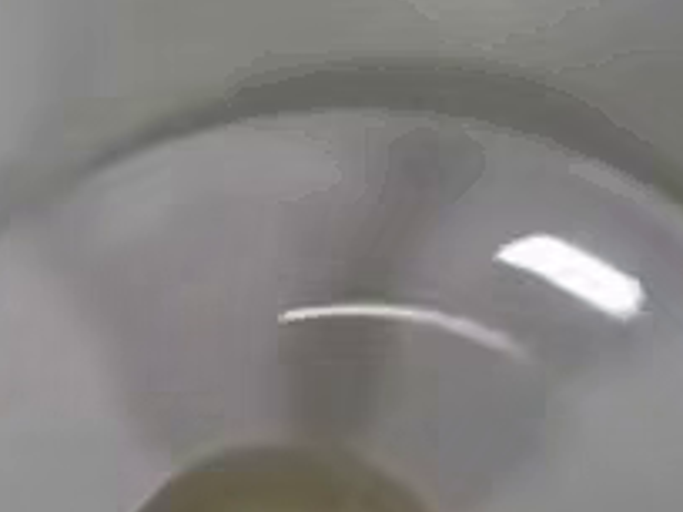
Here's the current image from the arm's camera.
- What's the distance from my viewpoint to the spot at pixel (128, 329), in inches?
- approx. 11.9in
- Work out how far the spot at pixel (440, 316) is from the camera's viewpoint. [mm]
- approx. 318mm
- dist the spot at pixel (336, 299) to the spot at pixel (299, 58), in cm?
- approx. 7.1cm
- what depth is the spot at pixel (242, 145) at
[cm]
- approx. 30.2cm
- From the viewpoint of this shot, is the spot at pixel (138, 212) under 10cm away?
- no
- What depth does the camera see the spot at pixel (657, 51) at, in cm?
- approx. 34.3cm
